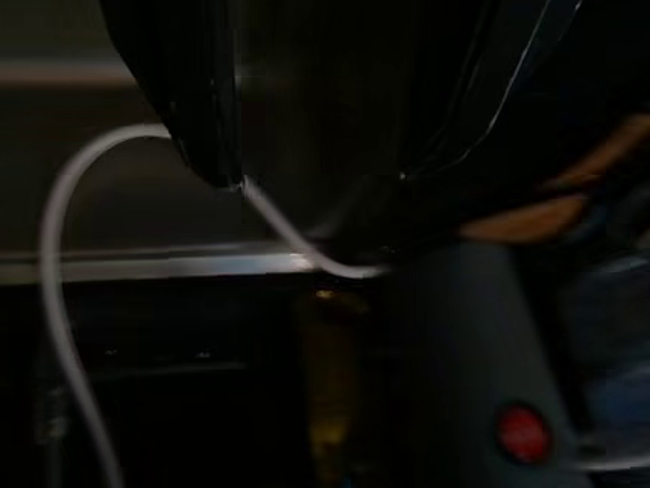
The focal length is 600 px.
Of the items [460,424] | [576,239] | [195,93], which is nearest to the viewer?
[195,93]

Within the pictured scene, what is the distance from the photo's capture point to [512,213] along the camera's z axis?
0.448 meters

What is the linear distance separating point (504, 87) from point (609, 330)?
0.590m

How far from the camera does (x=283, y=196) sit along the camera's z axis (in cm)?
53.8

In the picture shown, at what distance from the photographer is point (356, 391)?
596mm

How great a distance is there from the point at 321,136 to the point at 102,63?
220 millimetres

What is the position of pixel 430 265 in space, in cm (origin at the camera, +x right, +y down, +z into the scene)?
(8.8, 1.8, 51.1)

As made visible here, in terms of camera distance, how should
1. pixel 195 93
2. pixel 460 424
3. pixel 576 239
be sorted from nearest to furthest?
pixel 195 93 → pixel 460 424 → pixel 576 239

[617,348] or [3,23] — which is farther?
[617,348]

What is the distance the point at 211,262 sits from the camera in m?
0.536

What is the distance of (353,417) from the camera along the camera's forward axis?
0.586 metres

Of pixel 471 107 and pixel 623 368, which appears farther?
pixel 623 368

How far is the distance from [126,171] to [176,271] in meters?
0.104

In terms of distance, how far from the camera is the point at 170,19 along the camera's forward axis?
70 millimetres

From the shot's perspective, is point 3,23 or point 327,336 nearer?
point 3,23

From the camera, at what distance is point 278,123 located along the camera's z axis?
55.4 cm

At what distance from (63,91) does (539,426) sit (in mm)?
502

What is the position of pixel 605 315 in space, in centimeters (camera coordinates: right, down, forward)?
(27.3, 7.0, 60.6)

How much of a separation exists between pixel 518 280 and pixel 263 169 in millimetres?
245

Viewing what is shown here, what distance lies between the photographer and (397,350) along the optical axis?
529 millimetres

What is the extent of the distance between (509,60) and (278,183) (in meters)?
0.471

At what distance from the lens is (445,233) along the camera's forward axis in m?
0.488

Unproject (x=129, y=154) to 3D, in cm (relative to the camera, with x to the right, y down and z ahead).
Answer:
(-18.1, -8.3, 54.3)
